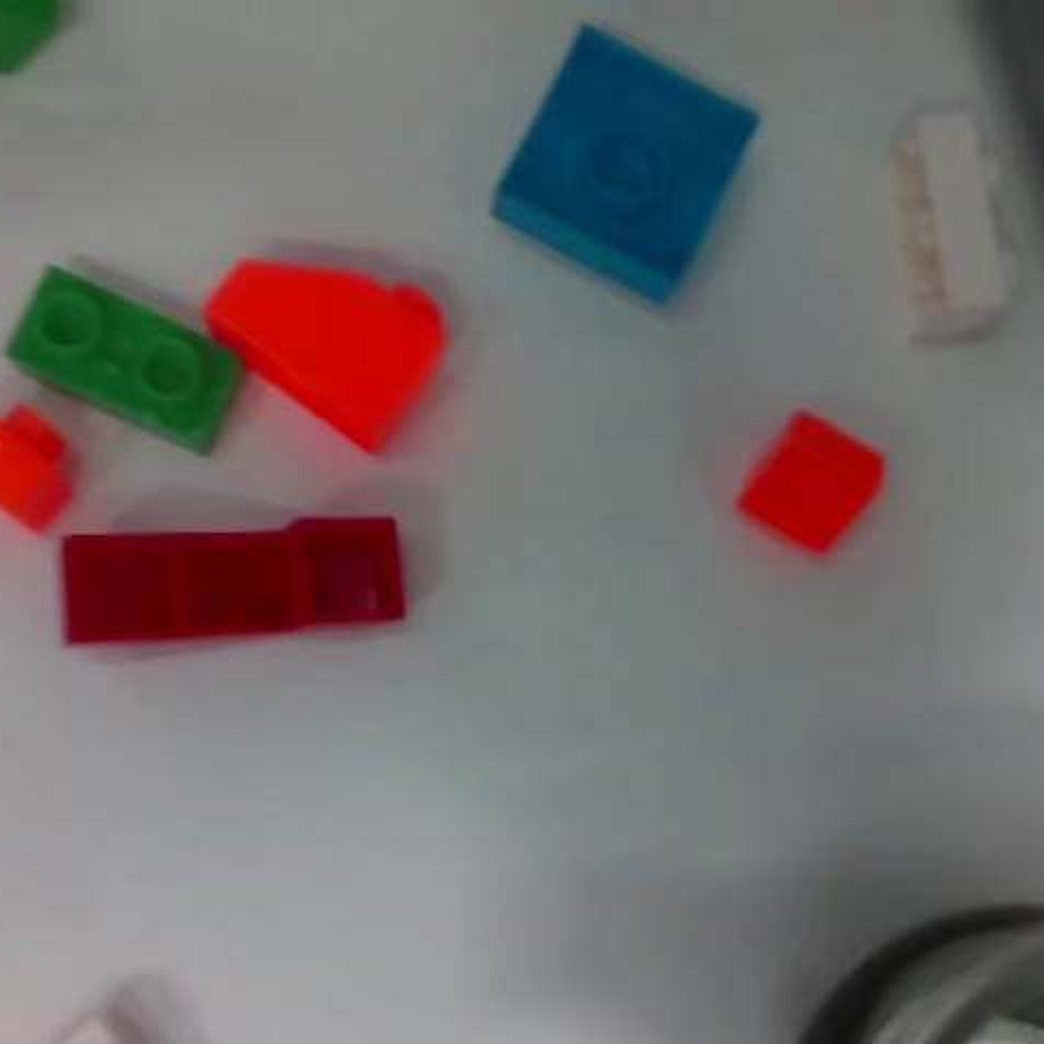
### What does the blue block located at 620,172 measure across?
Around 1.2 inches.

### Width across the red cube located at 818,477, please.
Around 0.6 inches.

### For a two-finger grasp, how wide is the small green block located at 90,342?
Around 0.6 inches.

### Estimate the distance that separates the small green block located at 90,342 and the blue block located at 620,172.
Around 3.4 inches.

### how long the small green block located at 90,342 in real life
Around 1.3 inches.

